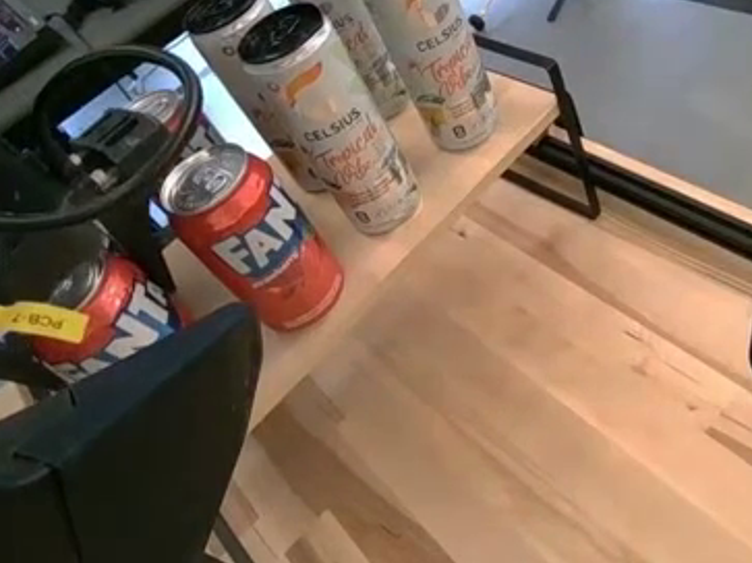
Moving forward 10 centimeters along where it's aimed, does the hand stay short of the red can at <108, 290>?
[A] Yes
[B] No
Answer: [A] Yes
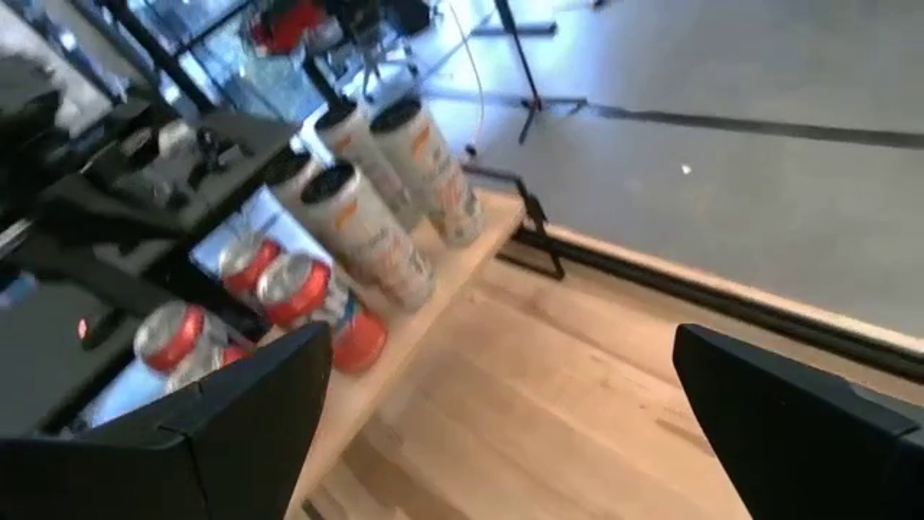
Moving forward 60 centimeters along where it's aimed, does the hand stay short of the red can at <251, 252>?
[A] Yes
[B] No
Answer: [B] No
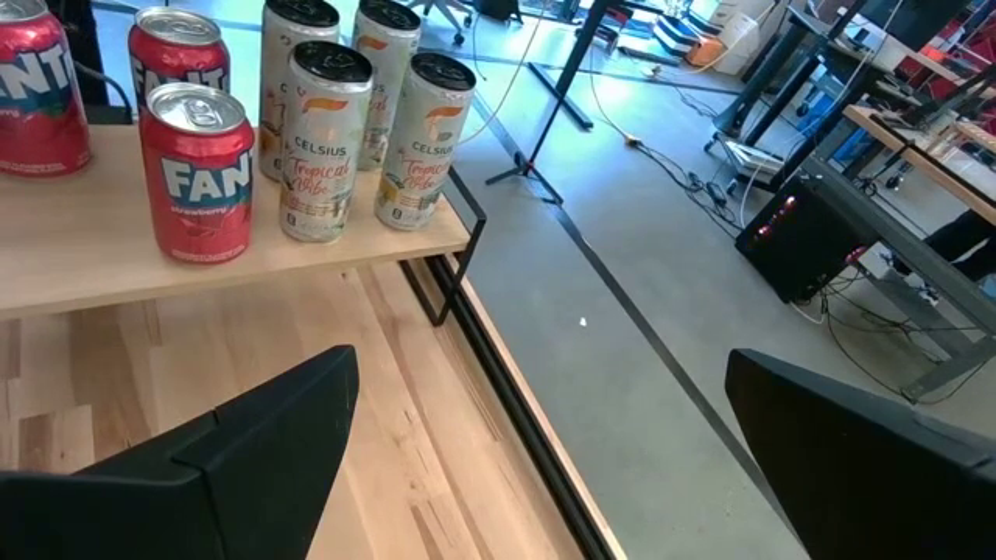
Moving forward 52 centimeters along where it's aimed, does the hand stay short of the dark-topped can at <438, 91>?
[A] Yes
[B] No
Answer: [B] No
